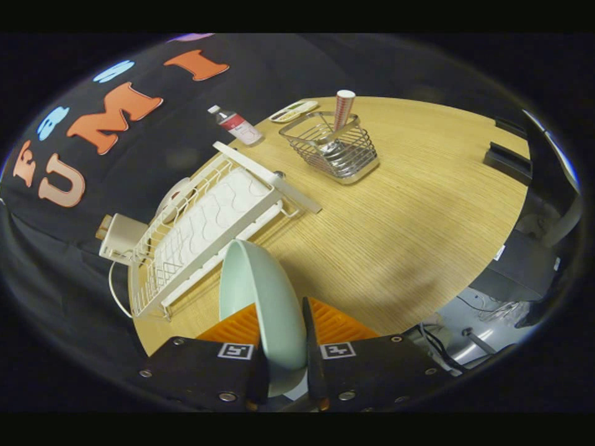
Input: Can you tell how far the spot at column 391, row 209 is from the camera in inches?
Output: I'd estimate 8.1 inches.
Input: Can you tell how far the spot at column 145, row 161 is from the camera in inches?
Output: I'd estimate 22.6 inches.
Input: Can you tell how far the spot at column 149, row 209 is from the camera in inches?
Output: I'd estimate 27.6 inches.
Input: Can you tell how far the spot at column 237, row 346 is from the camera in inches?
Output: I'd estimate 2.7 inches.
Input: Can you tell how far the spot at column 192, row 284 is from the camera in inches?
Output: I'd estimate 12.3 inches.
